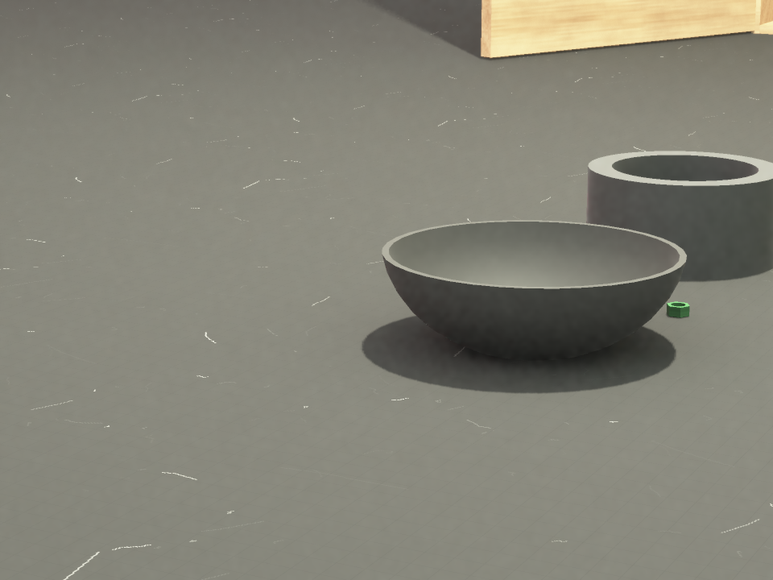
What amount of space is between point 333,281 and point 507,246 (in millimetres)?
102

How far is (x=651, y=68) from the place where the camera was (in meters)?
1.732

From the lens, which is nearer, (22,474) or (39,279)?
(22,474)

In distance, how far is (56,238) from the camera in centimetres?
102.2

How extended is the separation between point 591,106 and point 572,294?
77.2 cm

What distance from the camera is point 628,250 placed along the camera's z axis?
85.0 centimetres

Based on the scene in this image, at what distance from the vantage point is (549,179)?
1195mm

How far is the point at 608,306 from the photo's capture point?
75.7cm

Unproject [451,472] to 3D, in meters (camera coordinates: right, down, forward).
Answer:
(0.023, 0.064, 0.656)

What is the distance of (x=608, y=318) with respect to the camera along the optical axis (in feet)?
2.500

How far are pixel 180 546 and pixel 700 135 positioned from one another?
85.1 cm

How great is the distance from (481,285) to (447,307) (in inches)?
0.88

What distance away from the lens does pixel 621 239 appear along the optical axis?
854mm

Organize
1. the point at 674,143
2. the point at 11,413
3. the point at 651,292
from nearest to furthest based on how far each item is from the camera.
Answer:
the point at 11,413 < the point at 651,292 < the point at 674,143

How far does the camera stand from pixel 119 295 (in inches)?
35.45

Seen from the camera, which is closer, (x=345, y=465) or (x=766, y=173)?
(x=345, y=465)

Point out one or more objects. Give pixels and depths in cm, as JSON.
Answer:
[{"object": "bowl", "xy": [533, 263], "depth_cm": 86.9}]

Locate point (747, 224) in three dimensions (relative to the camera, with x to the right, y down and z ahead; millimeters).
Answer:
(182, -33, 933)
